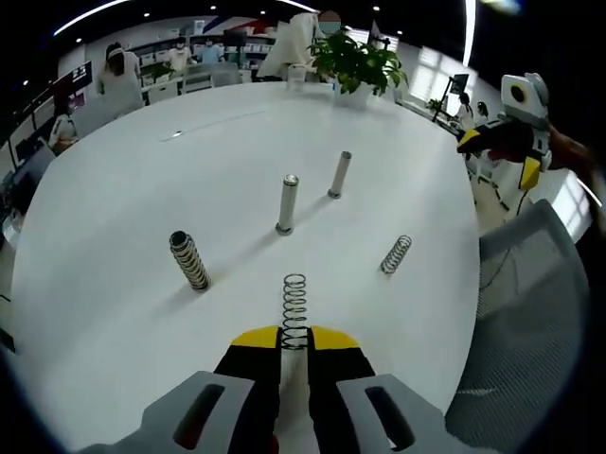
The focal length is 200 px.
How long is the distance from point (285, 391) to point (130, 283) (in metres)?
0.153

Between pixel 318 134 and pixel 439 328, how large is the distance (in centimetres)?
38.7

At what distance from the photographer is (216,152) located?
27.6cm

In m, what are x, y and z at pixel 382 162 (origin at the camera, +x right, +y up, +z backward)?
(0.157, 0.139, -0.334)

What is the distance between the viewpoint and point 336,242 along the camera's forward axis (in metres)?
0.190

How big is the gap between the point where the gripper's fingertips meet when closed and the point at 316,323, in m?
0.024

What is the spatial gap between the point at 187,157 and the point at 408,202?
341 mm

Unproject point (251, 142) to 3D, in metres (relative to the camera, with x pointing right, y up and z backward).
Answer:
(-0.079, 0.160, -0.309)

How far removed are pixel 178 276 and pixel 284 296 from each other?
0.089 meters

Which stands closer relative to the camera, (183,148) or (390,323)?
(390,323)

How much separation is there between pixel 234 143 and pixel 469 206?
48.3cm

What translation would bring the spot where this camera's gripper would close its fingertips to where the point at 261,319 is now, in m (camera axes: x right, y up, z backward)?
(-0.029, -0.001, -0.018)

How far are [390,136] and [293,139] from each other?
0.322m

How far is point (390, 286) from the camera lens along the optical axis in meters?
0.165

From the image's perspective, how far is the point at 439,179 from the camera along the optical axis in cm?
35.3

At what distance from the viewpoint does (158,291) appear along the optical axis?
130 millimetres

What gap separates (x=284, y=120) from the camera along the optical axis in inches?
16.13

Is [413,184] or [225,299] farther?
[413,184]

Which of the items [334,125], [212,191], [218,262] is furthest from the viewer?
[334,125]

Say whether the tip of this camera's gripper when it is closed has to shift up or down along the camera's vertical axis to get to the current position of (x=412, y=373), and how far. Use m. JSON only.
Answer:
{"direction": "down", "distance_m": 0.051}

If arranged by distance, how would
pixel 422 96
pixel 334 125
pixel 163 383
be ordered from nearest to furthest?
pixel 163 383, pixel 334 125, pixel 422 96

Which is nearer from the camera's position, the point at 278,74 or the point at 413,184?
the point at 413,184

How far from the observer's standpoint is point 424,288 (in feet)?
0.547

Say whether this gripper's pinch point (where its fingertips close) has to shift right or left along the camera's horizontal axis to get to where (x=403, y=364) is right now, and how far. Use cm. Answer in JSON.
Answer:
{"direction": "right", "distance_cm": 8.0}

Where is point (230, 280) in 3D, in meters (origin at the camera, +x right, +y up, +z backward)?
(-0.053, -0.035, -0.149)

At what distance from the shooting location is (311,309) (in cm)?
14.3

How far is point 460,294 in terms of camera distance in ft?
0.543
